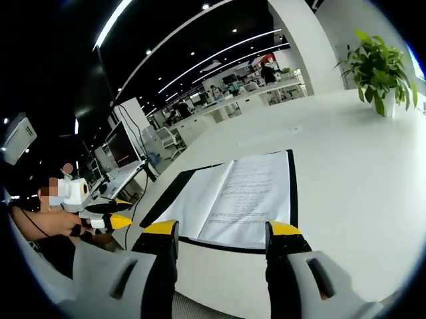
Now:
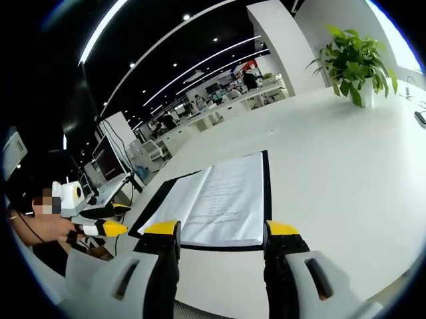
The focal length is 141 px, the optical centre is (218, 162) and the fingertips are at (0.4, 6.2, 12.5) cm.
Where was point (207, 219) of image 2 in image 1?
[231, 218]
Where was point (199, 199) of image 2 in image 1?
[221, 195]
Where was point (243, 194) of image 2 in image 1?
[270, 194]
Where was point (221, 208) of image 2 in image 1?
[247, 207]
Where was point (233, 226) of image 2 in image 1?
[260, 228]
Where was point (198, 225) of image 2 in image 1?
[220, 224]
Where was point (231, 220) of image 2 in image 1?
[258, 222]
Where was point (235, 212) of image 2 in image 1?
[262, 213]
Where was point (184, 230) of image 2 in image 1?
[204, 228]
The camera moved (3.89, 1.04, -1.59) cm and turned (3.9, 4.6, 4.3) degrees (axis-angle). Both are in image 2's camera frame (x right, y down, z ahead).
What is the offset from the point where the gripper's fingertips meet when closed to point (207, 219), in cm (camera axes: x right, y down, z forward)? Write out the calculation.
In image 1: (231, 218)
Lens distortion: too large to triangulate
Estimated depth ≈ 28.6 cm
Right of the camera ≈ -2.4 cm
Down from the camera ≈ 12.4 cm
Offset = (right, down, depth) - fingertips = (-2.4, 12.4, 28.6) - (0.4, 6.2, 12.5) = (-2.8, 6.2, 16.1) cm
Would closing now pinch that exact spot? no
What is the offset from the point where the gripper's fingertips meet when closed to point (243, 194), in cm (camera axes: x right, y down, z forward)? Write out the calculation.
In image 1: (270, 194)
Lens distortion: too large to triangulate
Estimated depth ≈ 30.5 cm
Right of the camera ≈ 5.7 cm
Down from the camera ≈ 7.1 cm
Offset = (right, down, depth) - fingertips = (5.7, 7.1, 30.5) - (0.4, 6.2, 12.5) = (5.3, 0.9, 18.0) cm
Would closing now pinch that exact spot? no
